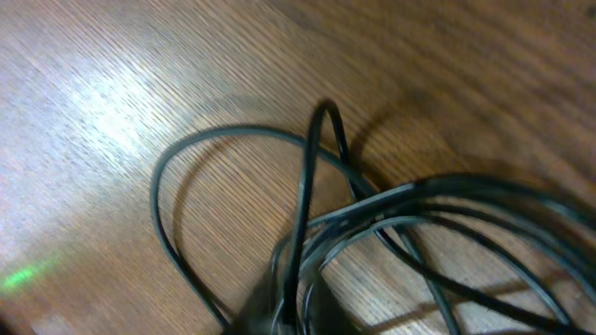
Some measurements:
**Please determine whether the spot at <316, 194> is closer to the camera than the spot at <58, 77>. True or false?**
true

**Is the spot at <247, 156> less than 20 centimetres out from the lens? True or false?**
true

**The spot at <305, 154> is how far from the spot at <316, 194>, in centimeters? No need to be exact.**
2

